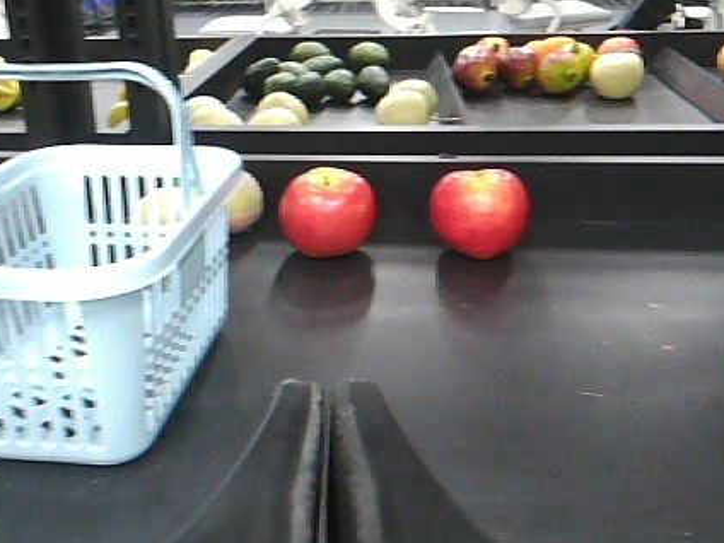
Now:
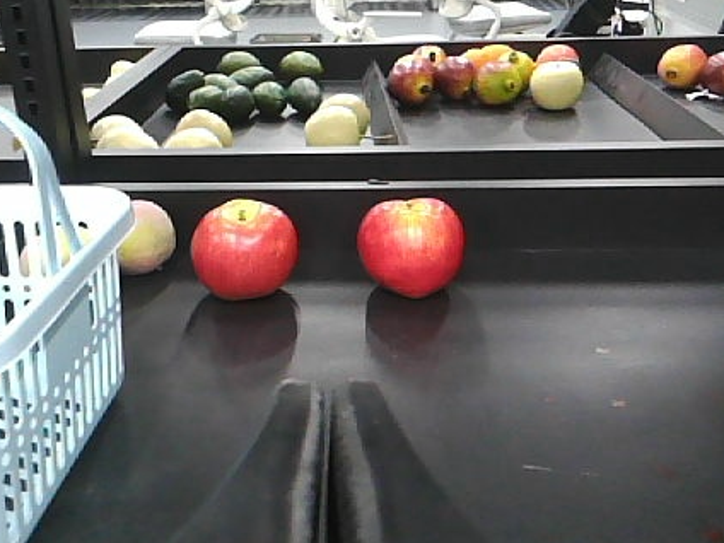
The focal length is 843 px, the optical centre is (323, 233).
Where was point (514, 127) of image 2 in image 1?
[575, 113]
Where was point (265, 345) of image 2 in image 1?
[347, 294]
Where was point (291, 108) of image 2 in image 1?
[360, 94]
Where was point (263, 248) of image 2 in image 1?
[345, 210]
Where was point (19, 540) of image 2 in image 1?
[155, 429]
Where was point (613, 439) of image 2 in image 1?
[662, 375]
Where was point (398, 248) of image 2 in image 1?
[468, 212]
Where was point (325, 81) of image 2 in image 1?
[391, 70]
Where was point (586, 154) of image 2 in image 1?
[644, 135]
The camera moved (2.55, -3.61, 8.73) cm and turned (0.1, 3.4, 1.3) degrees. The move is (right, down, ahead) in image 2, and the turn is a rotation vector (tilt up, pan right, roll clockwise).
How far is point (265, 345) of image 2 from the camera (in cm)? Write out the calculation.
In image 1: (347, 294)
Lens distortion: small
Corrected for the turn = (347, 294) rotated by (-0.1, -3.4, -1.3) degrees = (298, 295)
Parallax in y = 295 - 345 = -50 px
Pixels from centre = 295 - 233 = 62 px
Depth = (focal length × move down - pixels from centre × move ahead) / parallax = (843 × (-3.61) - 62 × 8.73) / (-50) = (-3043.23 - 541.26) / (-50) = -3584.49 / (-50) = 71.7 cm
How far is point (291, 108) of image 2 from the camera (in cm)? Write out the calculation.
In image 1: (360, 94)
Lens distortion: small
Corrected for the turn = (360, 94) rotated by (-0.1, -3.4, -1.3) degrees = (307, 95)
Parallax in x = 307 - 291 = 16 px
Pixels from centre = 307 - 323 = -16 px
Depth = (focal length × move right - pixels from centre × move ahead) / parallax = (843 × 2.55 - (-16) × 8.73) / 16 = (2149.65 - (-139.68)) / 16 = 2289.33 / 16 = 143.1 cm
